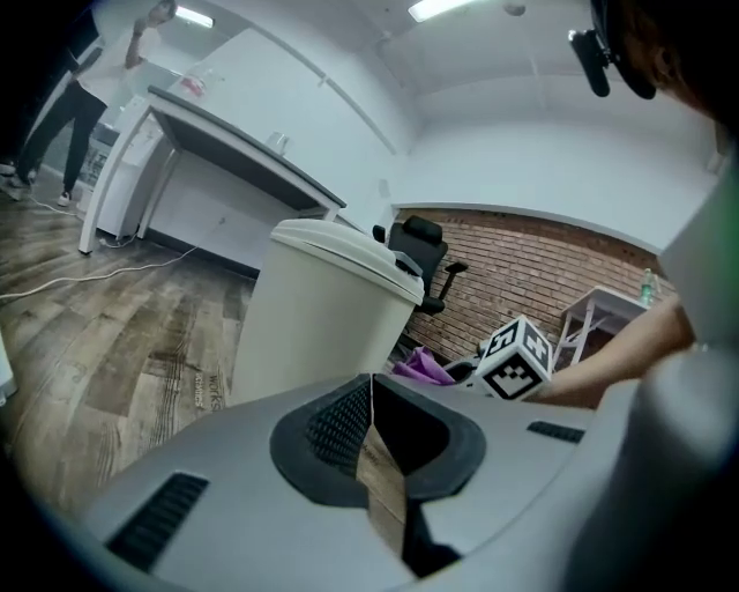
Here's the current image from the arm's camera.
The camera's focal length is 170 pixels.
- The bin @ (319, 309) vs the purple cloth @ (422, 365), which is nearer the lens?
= bin
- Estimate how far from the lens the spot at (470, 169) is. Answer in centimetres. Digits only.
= 143.0
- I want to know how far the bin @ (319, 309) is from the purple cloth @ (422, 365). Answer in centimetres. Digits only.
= 20.2
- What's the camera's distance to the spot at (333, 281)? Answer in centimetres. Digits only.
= 16.4
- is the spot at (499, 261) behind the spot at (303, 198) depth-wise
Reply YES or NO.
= YES
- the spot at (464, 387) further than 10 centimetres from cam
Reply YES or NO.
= YES
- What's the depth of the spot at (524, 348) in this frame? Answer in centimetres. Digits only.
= 13.8
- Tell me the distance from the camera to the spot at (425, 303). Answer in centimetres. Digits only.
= 90.3
